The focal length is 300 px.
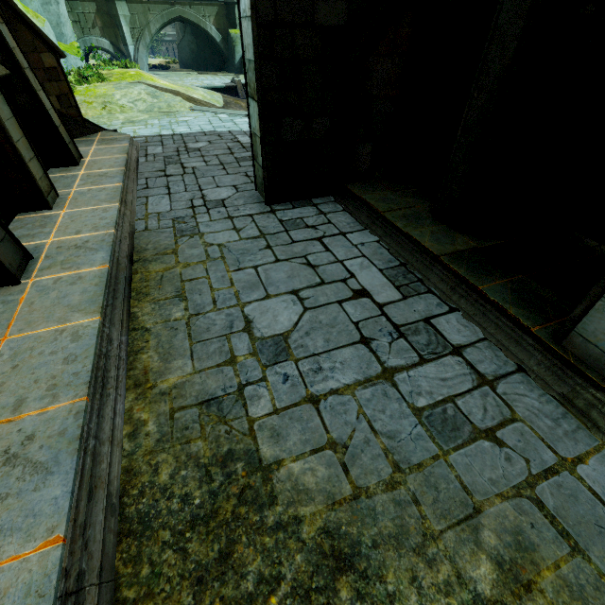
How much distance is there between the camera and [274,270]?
15.7 ft

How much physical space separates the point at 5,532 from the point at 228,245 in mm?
4244

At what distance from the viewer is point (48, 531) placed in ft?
6.67

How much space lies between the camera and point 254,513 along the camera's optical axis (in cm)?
237

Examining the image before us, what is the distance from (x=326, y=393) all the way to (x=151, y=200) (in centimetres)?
600

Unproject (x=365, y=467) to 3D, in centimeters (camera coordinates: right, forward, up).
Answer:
(55, 262, -143)

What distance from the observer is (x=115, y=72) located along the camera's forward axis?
57.1 ft

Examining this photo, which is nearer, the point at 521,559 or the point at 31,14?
the point at 521,559

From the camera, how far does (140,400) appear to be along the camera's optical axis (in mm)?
3082

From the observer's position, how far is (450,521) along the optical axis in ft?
7.66

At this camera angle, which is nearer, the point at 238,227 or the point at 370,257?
the point at 370,257

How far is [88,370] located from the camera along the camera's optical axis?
3.01 m

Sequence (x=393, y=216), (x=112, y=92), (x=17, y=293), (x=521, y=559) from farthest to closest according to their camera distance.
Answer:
(x=112, y=92), (x=393, y=216), (x=17, y=293), (x=521, y=559)

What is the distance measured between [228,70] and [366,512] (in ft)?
117

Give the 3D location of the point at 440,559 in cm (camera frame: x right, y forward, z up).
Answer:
(99, 217, -184)

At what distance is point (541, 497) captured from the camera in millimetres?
2465

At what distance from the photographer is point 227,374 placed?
3324 millimetres

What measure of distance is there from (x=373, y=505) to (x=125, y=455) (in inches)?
85.8

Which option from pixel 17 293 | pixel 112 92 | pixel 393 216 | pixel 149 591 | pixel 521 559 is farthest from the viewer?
pixel 112 92

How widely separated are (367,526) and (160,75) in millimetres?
34770

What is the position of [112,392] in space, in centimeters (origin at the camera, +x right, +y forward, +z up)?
(-193, 307, -92)

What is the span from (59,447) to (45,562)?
2.59 feet
